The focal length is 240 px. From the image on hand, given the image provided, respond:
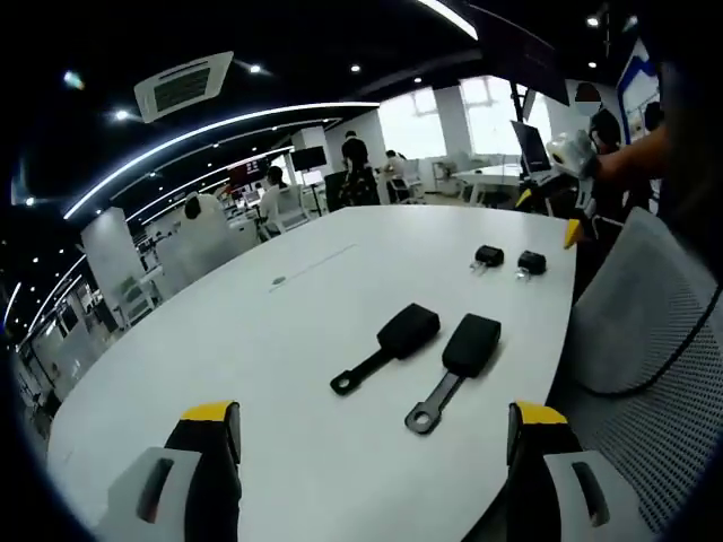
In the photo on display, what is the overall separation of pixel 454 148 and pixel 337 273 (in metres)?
4.569

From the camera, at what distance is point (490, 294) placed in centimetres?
35.5

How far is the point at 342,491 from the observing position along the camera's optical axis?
0.155 metres

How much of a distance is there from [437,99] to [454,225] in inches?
183.59

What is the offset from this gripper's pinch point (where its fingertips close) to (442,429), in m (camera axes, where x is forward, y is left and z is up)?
(0.078, -0.062, -0.077)

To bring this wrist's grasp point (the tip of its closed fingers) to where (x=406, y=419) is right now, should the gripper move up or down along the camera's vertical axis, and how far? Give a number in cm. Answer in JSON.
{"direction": "down", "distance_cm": 7.0}

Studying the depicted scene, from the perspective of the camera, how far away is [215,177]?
4994 mm

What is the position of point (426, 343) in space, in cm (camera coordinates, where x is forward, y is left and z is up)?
(30.0, -6.9, -7.2)

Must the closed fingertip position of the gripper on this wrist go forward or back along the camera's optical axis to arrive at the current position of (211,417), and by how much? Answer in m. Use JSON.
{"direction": "back", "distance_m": 0.044}

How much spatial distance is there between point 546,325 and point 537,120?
13.841ft

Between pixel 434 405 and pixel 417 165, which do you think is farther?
pixel 417 165

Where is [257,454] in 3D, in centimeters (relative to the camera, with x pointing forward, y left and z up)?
(19.5, 13.0, -18.5)

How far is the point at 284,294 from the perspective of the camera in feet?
1.702

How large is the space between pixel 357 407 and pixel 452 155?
15.904 feet

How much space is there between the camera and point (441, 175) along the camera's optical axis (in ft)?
13.802

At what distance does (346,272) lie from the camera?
53.9cm

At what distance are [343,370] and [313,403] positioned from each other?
5.6 cm

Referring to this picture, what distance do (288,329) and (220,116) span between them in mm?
4890

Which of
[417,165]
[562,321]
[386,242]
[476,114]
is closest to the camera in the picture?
[562,321]

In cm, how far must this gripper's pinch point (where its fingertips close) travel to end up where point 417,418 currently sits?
12.3

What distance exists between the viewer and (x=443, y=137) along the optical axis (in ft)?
12.925

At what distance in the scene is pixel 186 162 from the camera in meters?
3.963

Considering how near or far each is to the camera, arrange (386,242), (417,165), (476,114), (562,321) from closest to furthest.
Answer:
(562,321), (386,242), (476,114), (417,165)

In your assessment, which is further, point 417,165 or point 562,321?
point 417,165

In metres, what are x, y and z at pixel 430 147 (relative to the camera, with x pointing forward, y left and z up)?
(4.276, -1.198, 2.953)

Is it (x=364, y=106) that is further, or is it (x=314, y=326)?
(x=364, y=106)

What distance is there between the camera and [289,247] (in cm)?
84.8
